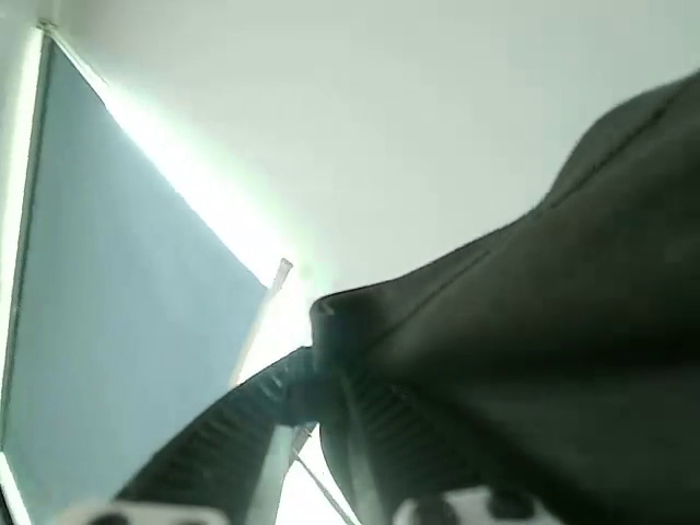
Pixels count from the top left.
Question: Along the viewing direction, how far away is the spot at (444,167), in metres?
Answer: ~0.558 metres

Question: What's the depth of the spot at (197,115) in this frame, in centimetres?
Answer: ~80.8 centimetres

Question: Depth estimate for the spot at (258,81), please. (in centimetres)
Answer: ~71.7 centimetres

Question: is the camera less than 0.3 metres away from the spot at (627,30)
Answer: no

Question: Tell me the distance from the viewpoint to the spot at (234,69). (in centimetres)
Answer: ~74.5 centimetres

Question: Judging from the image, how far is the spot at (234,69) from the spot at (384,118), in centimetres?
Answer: ~28.5 centimetres

